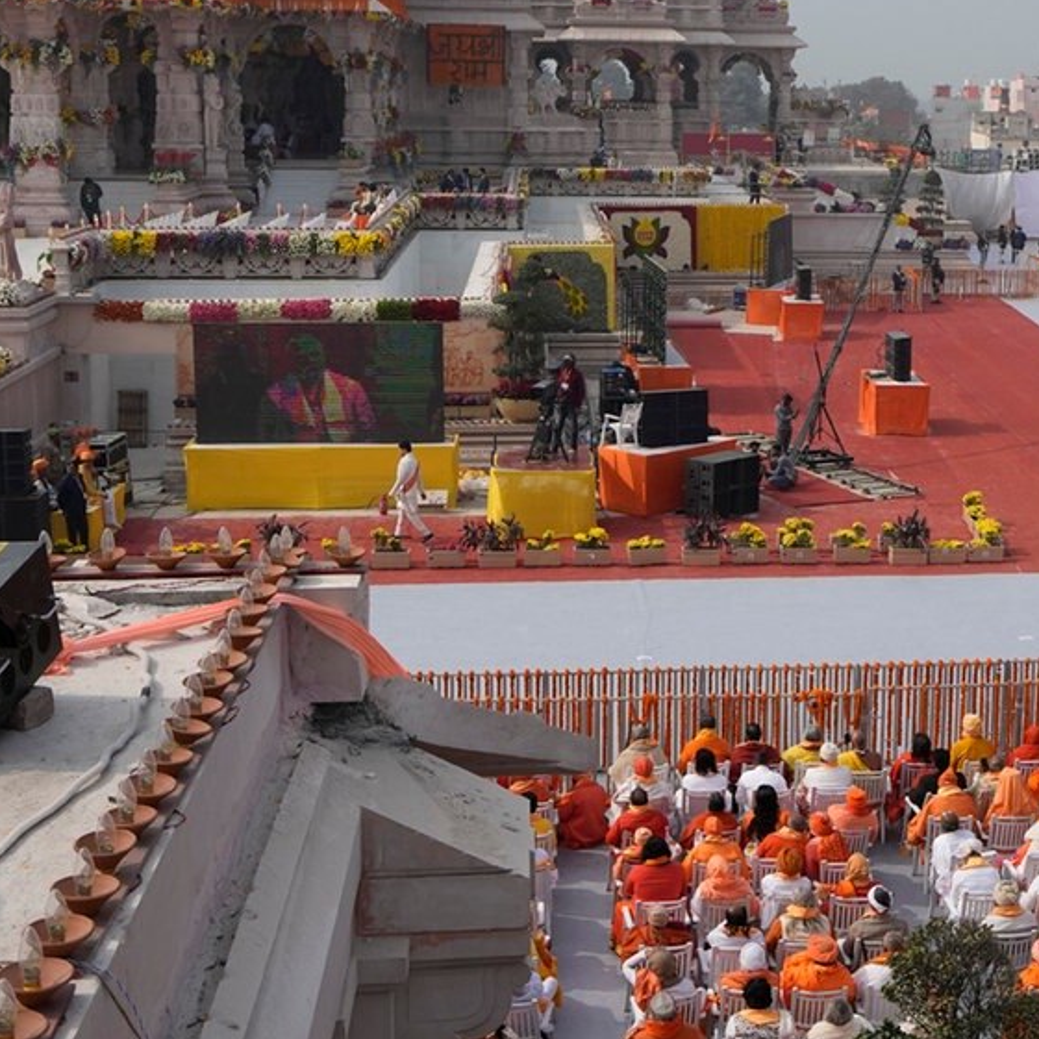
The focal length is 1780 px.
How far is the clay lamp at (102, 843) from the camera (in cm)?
480.7
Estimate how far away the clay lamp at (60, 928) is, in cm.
439.8
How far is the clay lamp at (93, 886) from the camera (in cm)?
459.4
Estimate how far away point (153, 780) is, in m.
5.246
